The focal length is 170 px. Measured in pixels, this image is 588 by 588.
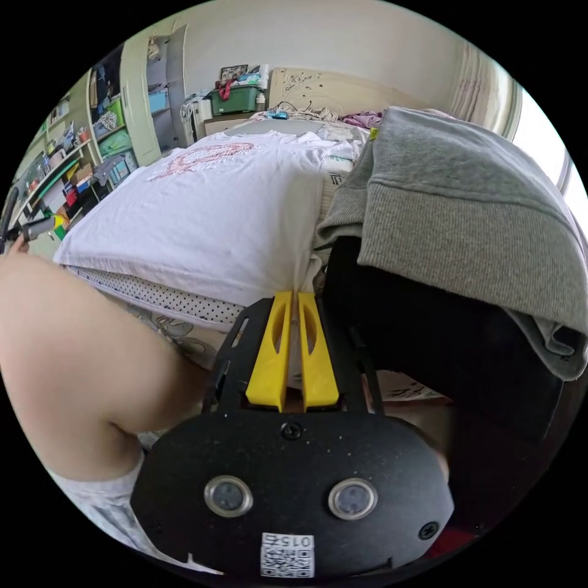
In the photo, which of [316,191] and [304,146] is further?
[304,146]

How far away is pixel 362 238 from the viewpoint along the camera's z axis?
0.116m

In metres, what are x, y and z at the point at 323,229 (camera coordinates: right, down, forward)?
(0.027, -0.066, 0.160)

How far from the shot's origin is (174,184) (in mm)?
288

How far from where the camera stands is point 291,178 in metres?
0.285

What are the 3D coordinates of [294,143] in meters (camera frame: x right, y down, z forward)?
(-0.006, -0.537, 0.458)

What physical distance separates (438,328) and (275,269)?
161 mm

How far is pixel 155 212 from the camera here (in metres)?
0.227

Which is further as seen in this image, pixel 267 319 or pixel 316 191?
pixel 316 191

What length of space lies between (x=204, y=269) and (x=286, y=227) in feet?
0.365

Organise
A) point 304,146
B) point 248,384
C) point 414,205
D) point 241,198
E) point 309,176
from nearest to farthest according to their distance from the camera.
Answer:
point 248,384
point 414,205
point 241,198
point 309,176
point 304,146

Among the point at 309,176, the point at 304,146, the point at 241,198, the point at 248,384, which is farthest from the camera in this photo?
the point at 304,146

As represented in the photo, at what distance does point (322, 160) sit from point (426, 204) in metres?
0.400

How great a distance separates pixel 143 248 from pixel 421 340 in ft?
1.081

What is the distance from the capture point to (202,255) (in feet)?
0.589

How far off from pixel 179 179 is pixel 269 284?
0.385 meters

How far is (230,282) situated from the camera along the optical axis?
177mm

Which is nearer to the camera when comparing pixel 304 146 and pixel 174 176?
pixel 174 176

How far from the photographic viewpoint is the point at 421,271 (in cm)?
9.4

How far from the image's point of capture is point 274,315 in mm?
99

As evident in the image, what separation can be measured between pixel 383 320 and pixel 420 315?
2.8 centimetres

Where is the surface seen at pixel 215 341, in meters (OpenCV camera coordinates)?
(-0.113, 0.061, 0.223)

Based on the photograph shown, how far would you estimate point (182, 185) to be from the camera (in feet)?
0.922
